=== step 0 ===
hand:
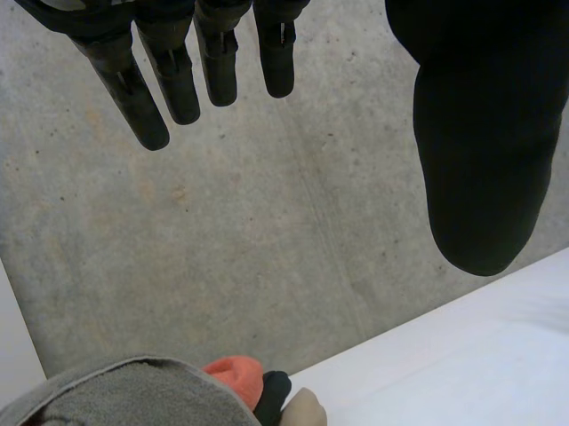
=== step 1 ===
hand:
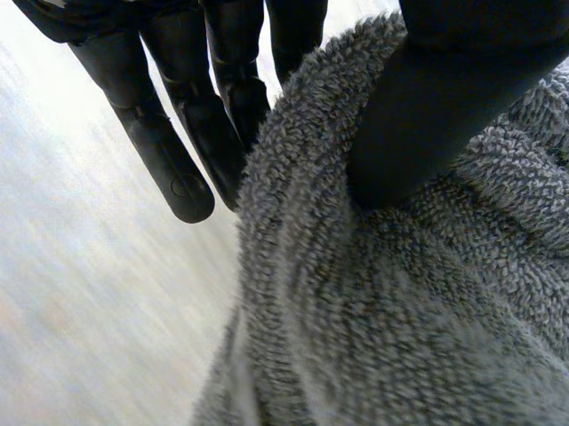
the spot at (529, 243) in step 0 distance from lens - 31.4 in.
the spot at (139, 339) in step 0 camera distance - 25.2 in.
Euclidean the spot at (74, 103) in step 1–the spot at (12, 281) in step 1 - 12.1 in.
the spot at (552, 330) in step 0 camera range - 20.5 in.
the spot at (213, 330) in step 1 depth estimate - 23.0 in.
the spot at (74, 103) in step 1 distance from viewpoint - 23.5 in.
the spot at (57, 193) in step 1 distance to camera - 21.9 in.
